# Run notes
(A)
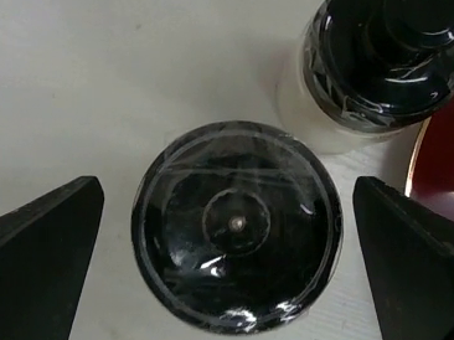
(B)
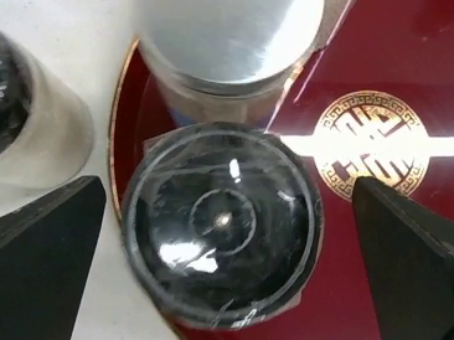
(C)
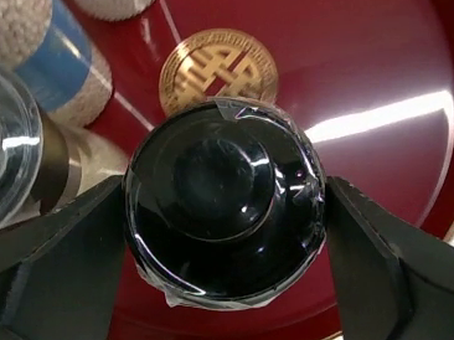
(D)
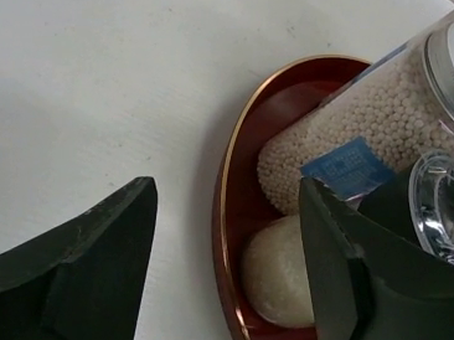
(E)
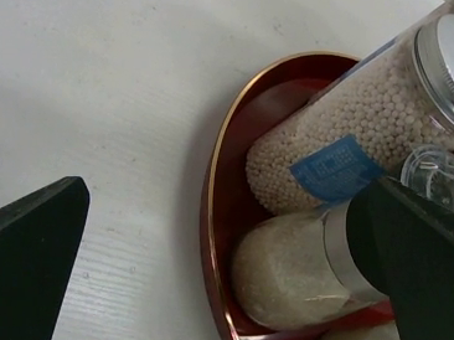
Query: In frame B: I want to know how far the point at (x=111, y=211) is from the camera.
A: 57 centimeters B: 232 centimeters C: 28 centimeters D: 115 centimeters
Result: C
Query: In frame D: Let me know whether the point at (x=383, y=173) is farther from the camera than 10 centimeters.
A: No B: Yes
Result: B
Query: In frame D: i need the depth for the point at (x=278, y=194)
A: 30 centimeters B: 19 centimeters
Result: A
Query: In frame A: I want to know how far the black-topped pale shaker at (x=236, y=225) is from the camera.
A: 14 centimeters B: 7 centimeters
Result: A
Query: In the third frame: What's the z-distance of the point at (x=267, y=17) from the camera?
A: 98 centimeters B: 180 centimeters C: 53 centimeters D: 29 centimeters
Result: D
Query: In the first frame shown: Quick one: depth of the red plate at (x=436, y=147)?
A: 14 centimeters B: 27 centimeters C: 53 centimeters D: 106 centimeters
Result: B
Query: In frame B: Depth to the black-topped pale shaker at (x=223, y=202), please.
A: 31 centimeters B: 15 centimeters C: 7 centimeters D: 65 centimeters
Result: B
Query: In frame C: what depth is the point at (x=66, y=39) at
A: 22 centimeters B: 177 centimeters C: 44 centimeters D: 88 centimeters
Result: A
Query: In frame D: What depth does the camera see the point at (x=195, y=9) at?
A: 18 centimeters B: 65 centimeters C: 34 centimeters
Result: C
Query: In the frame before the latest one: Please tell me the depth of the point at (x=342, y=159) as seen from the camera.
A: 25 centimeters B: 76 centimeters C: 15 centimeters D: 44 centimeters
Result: A
